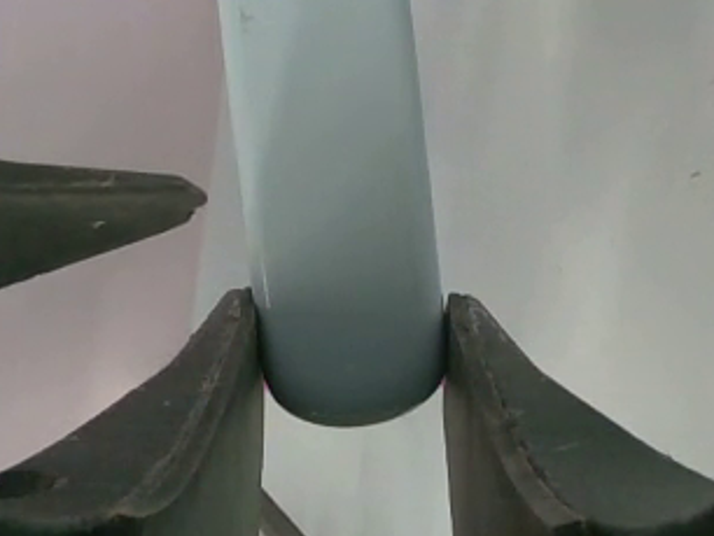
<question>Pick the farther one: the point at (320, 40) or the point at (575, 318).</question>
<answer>The point at (575, 318).</answer>
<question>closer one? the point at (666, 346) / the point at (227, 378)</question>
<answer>The point at (227, 378).</answer>
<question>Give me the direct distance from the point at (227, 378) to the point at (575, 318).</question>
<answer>Around 0.202 meters.</answer>
